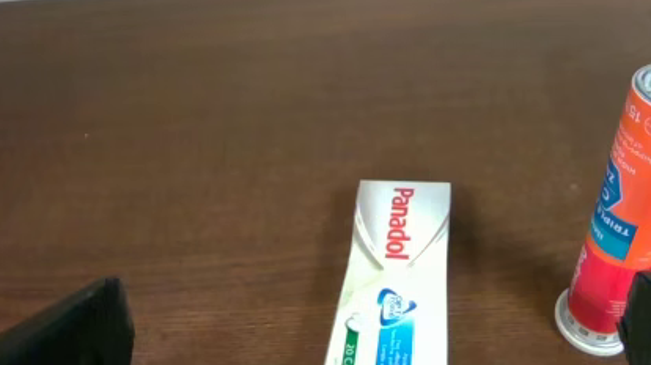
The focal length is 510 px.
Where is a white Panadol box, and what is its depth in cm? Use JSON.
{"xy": [386, 362], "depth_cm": 20.4}
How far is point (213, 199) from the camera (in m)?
0.322
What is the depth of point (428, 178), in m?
0.321
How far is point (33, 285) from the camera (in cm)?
28.1
